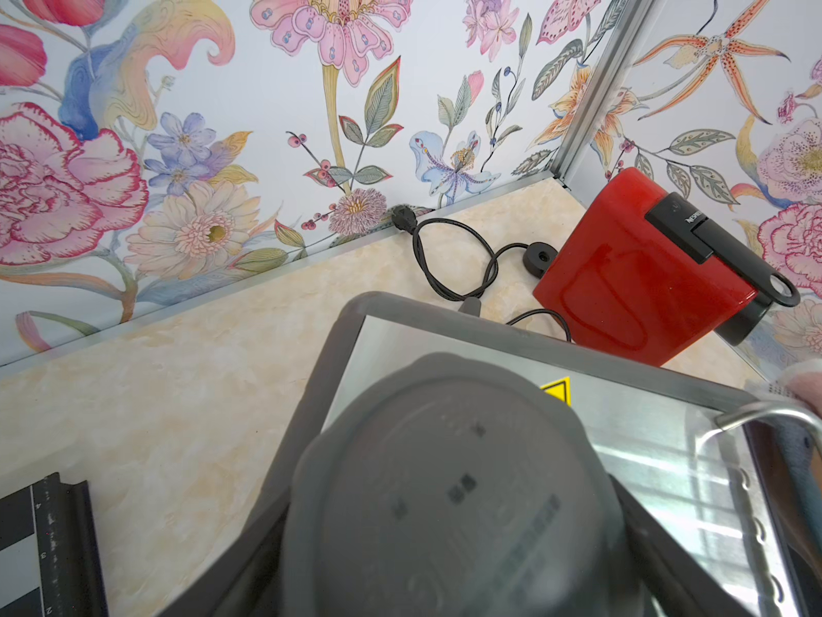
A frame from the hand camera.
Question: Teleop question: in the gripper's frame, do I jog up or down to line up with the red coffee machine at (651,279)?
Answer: It's down.

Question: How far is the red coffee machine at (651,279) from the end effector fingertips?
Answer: The gap is 36.7 centimetres.

